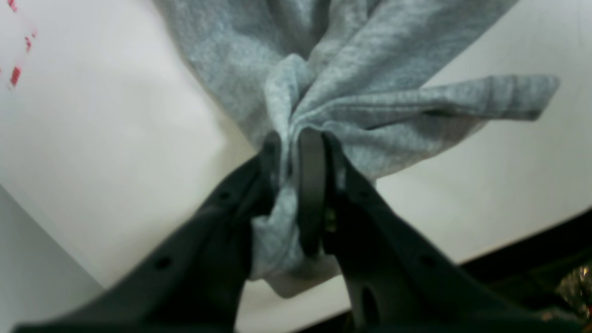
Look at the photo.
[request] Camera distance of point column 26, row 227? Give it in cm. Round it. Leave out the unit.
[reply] 38
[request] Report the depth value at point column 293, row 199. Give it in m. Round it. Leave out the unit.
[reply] 0.10
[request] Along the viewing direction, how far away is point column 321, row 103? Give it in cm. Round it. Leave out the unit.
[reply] 13
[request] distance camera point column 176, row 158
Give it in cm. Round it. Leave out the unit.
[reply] 25
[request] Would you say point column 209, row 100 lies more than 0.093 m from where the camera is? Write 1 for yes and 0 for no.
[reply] 1
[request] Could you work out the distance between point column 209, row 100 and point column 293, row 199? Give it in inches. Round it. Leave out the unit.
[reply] 6
